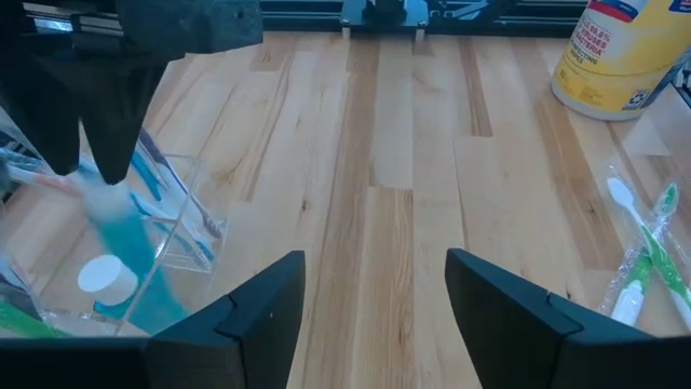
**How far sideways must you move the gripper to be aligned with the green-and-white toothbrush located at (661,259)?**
24 centimeters to the right.

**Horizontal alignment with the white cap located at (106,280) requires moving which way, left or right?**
Left.

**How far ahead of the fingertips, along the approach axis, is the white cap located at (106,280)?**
7 centimeters.

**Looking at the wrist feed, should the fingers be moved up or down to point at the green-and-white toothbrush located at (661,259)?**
Down.

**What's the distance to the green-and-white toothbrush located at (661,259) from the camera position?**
28 centimeters.

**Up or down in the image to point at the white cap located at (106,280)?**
Down.

